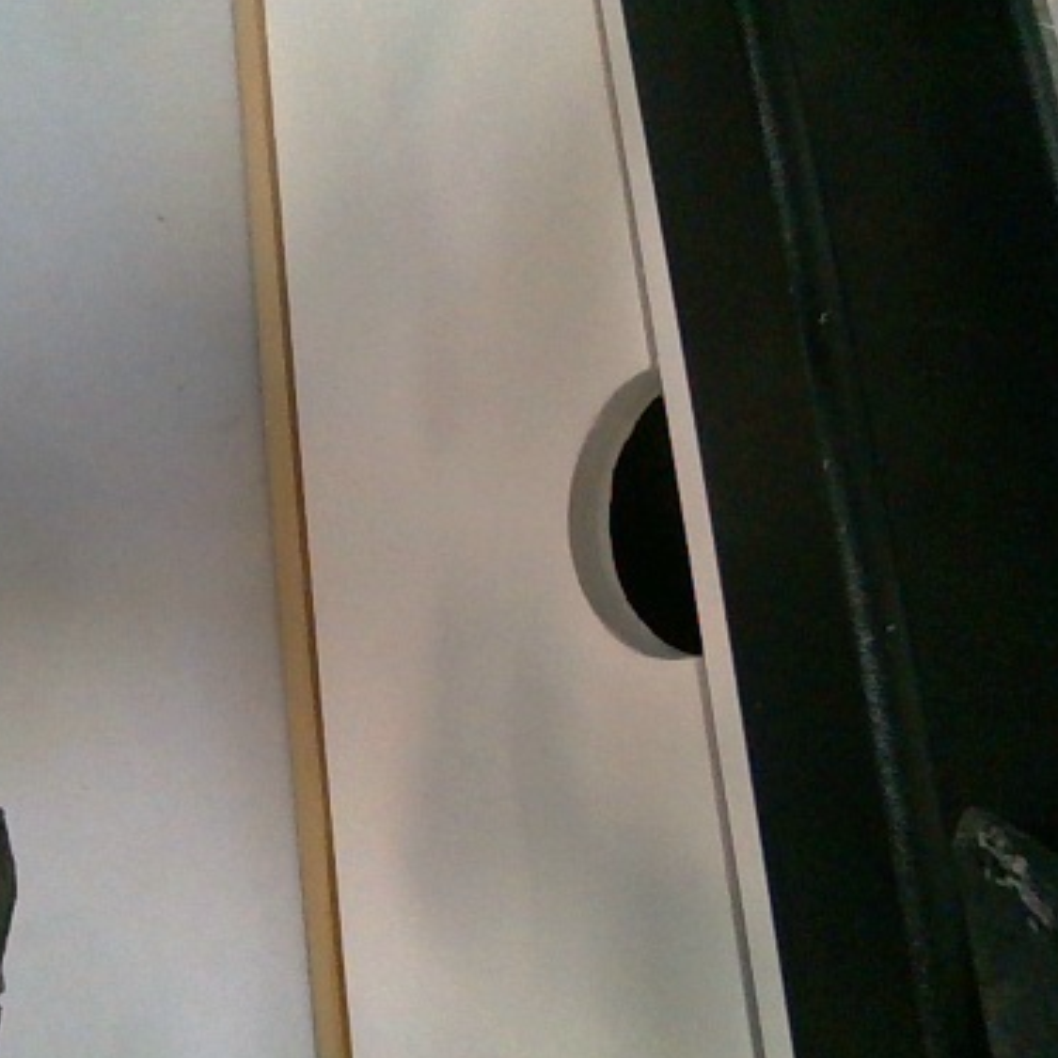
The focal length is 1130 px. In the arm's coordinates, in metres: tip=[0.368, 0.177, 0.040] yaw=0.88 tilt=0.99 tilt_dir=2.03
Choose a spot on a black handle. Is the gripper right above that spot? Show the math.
Black handle: at (873, 607)
Spot straight below the gripper: (16, 912)
Error right in the image ≈ 0.017 m
Error up in the image ≈ 0.017 m
Image right, in the arm's axes = (cos(yaw), sin(yaw)) = (cos(0.88), sin(0.88)) = (0.637, 0.771)
Image up, in the arm's axes = (-sin(yaw), cos(yaw)) = (-0.771, 0.637)
Move = error right * image right + error up * image up = 0.017 * (0.637, 0.771) + 0.017 * (-0.771, 0.637) = (-0.002, 0.024) m
Goal = tip + move = (0.368, 0.177) + (-0.002, 0.024) = (0.366, 0.201) m
Distance to move = sqrt((-0.002)^2 + 0.024^2) = 0.024 m
Lined up (within 0.02 m)? 0.024 >= 0.02, so no
